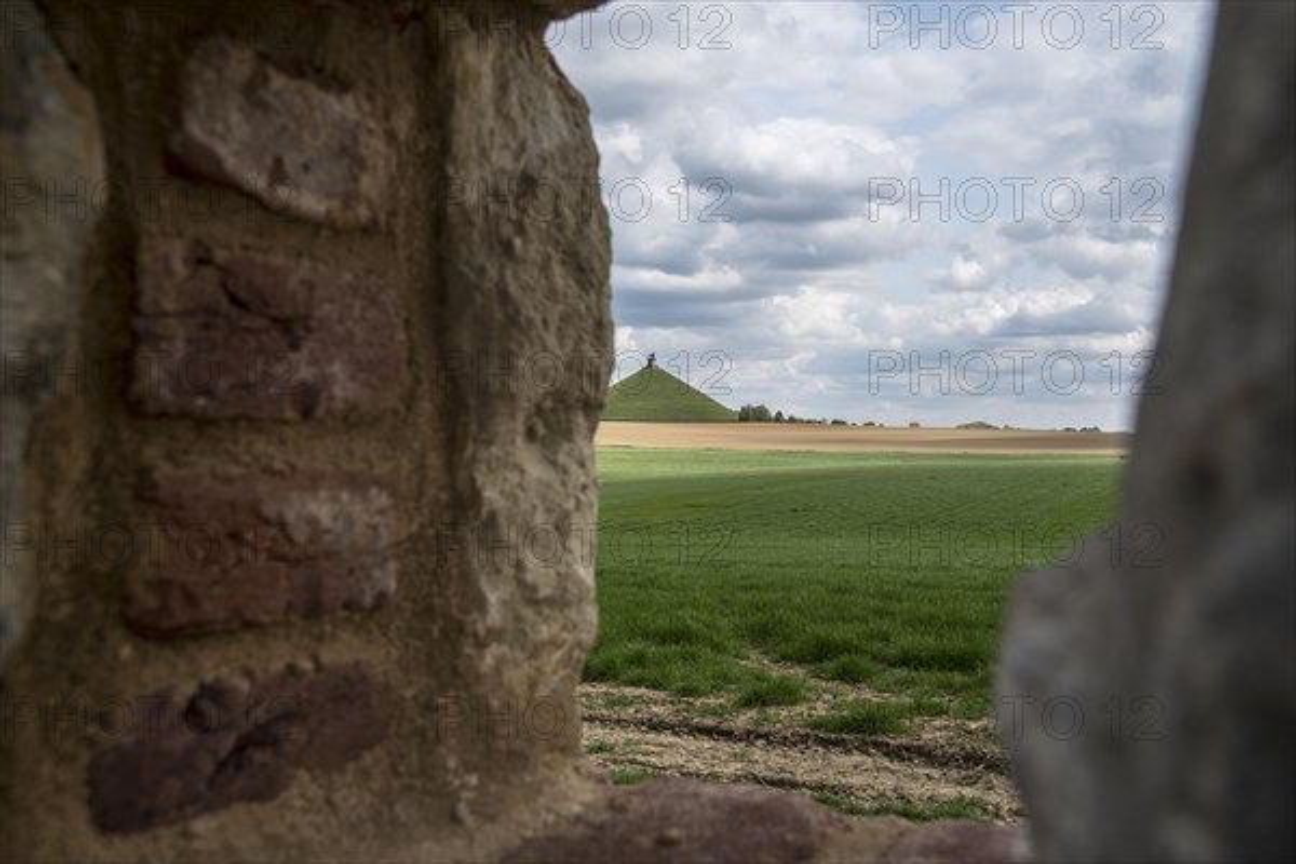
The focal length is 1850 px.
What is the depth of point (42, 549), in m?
0.682
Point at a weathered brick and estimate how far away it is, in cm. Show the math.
Position in the image: (232, 744)
Edges: (89, 789), (389, 692)
Size in the image = sqrt((389 - 89)^2 + (789 - 692)^2) = 315 px
Physical size: about 12.0 cm
Distance = focal length * physical size / size in the image = 1850 * 12.0 / 315 = 70.5 cm
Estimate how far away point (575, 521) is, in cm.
77.1
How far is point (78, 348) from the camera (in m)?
0.686
